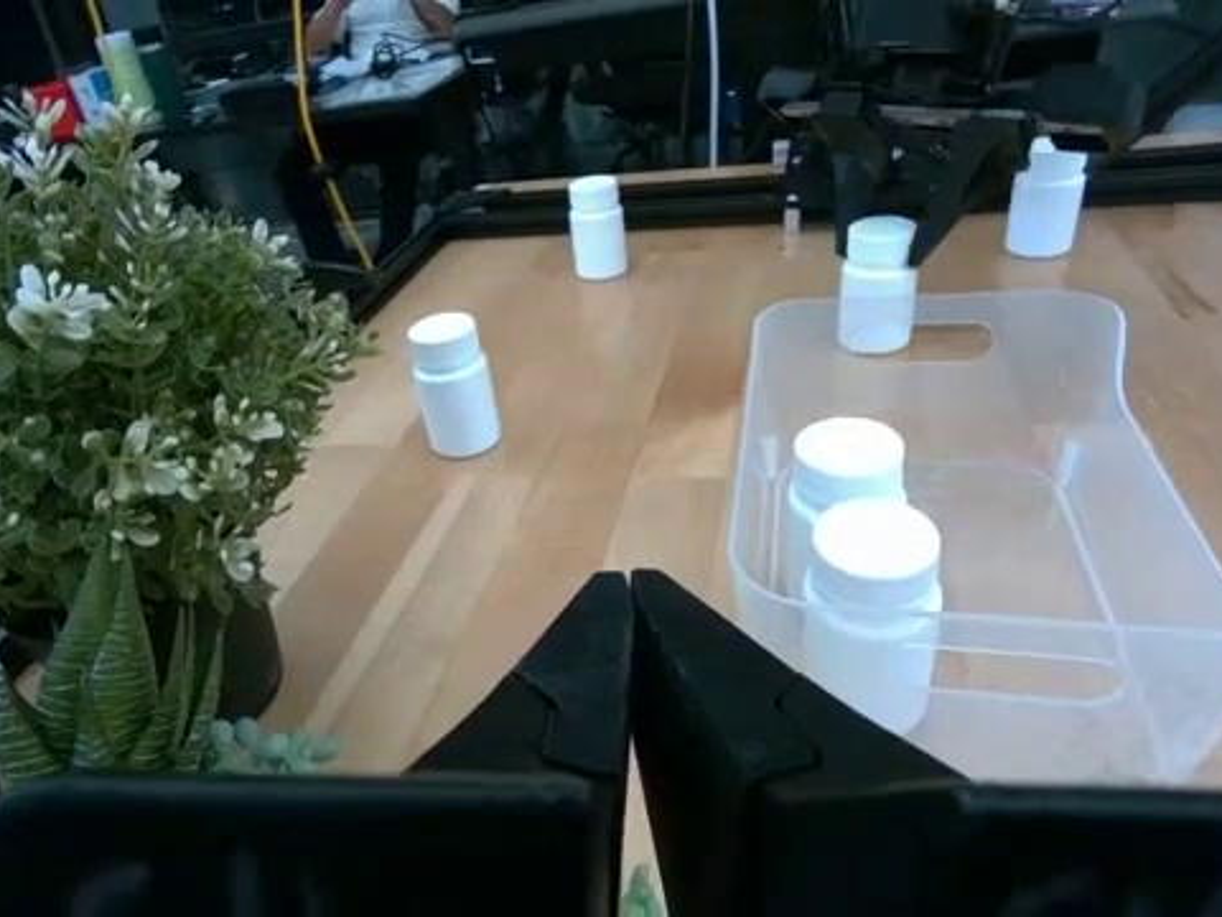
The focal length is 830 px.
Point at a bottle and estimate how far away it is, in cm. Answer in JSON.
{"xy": [451, 360], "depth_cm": 43.3}
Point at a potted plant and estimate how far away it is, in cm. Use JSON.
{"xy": [31, 355], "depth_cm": 21.7}
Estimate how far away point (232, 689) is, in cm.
30.8
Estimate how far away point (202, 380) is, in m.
0.24
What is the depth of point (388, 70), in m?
2.28
